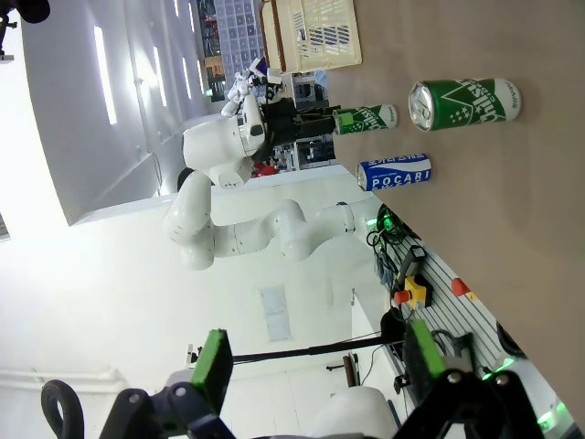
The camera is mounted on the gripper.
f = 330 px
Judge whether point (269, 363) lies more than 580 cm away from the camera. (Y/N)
N.
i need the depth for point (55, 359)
It's roughly 237 cm from the lens.
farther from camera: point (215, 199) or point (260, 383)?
Point (260, 383).
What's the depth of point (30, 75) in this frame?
Somewhere near 149 cm.
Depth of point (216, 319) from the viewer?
Roughly 240 cm from the viewpoint.
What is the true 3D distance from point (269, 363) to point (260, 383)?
22 cm or so.
